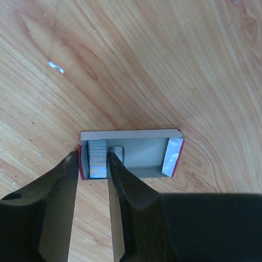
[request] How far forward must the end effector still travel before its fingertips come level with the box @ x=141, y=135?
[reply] 5mm.
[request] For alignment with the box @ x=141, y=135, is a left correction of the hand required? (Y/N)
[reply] N.
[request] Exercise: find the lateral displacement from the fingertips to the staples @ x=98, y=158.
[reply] Right 4mm.
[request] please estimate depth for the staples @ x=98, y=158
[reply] 145mm.
